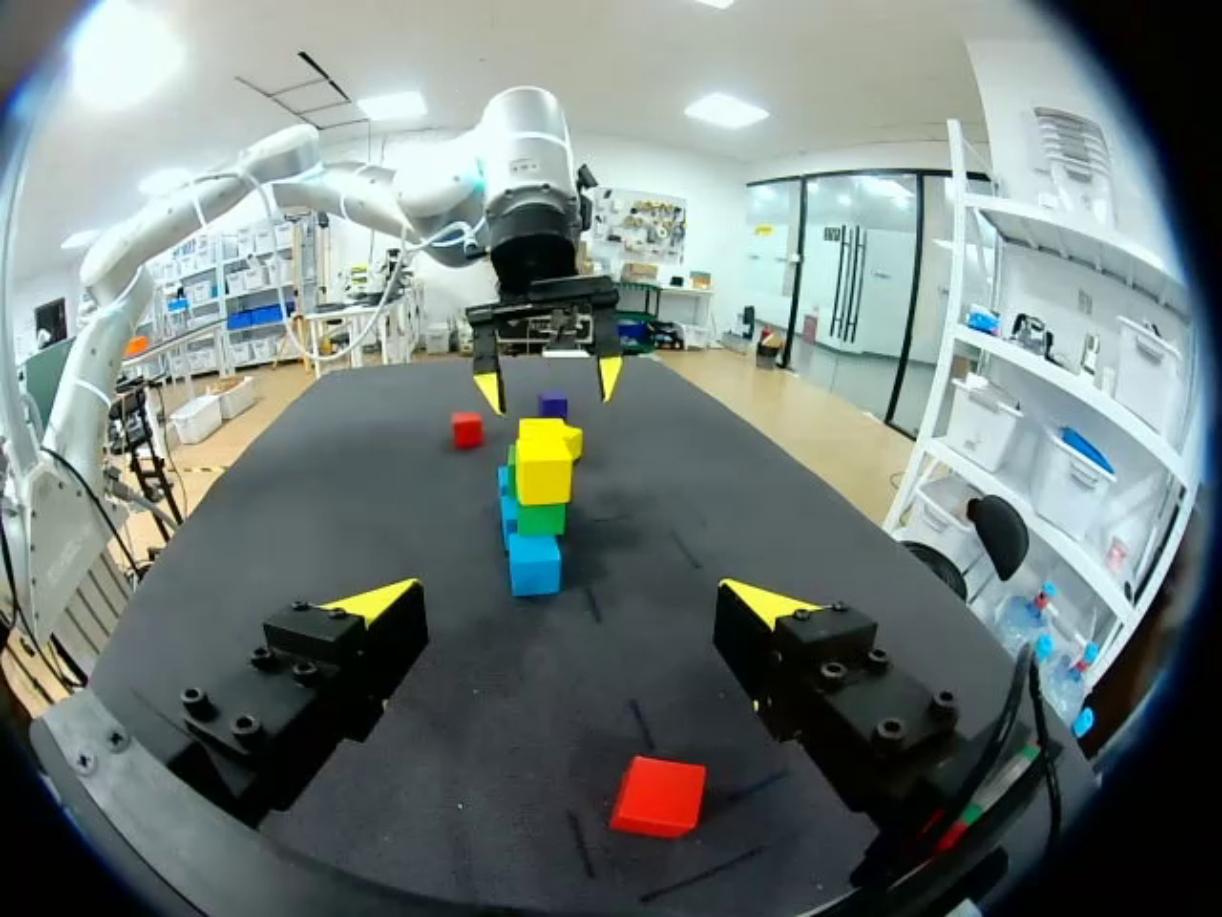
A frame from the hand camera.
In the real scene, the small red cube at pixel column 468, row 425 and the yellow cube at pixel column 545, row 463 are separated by twenty-two centimetres, point to point.
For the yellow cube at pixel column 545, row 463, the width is three centimetres.
